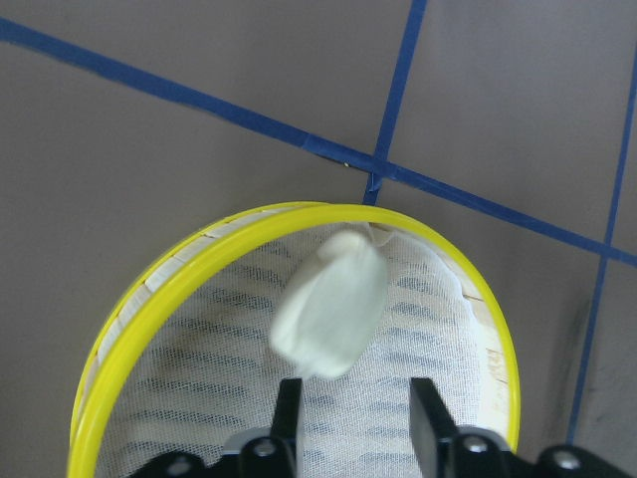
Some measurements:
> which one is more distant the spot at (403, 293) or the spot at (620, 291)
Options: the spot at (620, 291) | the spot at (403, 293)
the spot at (620, 291)
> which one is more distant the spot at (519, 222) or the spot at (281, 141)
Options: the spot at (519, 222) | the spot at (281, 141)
the spot at (519, 222)
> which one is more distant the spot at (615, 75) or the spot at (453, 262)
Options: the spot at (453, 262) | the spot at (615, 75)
the spot at (615, 75)
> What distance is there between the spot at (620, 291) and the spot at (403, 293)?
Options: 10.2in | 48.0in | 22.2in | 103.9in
10.2in
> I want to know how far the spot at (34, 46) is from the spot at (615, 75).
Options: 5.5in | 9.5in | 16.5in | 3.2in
16.5in
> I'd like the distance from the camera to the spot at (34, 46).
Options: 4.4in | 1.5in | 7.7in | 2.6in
7.7in
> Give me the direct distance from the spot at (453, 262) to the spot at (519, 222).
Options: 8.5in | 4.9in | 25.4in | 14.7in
4.9in
